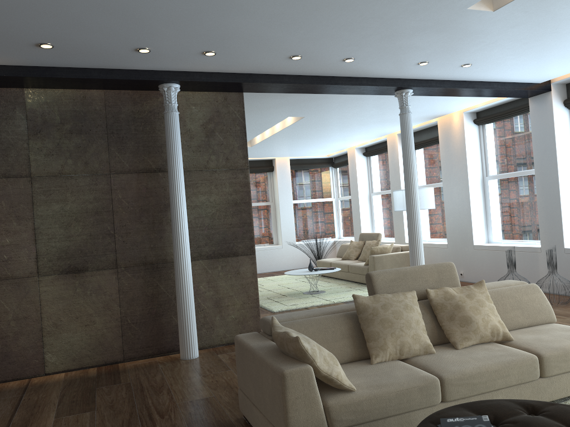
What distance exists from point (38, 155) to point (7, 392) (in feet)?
7.48

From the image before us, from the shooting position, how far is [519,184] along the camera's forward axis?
7997 millimetres

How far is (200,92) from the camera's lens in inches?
221

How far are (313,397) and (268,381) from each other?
0.30 meters

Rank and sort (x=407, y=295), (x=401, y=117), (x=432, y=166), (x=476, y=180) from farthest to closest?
(x=432, y=166), (x=476, y=180), (x=401, y=117), (x=407, y=295)

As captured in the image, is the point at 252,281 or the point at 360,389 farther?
the point at 252,281

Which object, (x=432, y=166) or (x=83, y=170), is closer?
(x=83, y=170)

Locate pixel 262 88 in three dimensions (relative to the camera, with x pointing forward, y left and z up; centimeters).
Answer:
(565, 26, 143)

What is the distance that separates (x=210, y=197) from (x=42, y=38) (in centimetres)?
232

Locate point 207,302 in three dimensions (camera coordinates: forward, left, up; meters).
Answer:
(5.55, 0.87, -1.00)

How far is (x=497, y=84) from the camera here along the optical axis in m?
6.60

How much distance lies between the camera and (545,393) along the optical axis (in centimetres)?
324

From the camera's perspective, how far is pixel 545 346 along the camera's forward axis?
3374mm

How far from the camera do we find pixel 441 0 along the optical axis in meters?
3.85

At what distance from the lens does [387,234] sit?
11771 millimetres

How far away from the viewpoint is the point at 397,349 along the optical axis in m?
3.29

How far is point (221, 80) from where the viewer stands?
17.3 ft

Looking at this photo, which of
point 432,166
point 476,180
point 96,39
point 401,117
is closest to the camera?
point 96,39

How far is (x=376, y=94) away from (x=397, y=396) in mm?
4411

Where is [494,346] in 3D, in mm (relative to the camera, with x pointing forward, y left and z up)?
(3457, -1464, -930)

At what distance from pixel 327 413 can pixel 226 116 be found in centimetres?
385

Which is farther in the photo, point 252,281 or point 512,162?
point 512,162

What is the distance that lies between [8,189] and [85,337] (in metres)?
1.68
